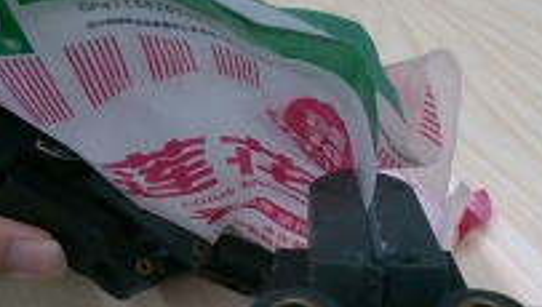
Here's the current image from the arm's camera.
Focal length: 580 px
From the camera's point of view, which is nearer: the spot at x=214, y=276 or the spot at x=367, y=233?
spot at x=367, y=233

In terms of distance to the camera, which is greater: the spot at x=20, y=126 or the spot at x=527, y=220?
spot at x=527, y=220

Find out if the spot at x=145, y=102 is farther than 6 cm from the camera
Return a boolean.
True

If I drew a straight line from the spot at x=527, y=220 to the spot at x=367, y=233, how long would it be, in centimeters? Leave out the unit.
19.0

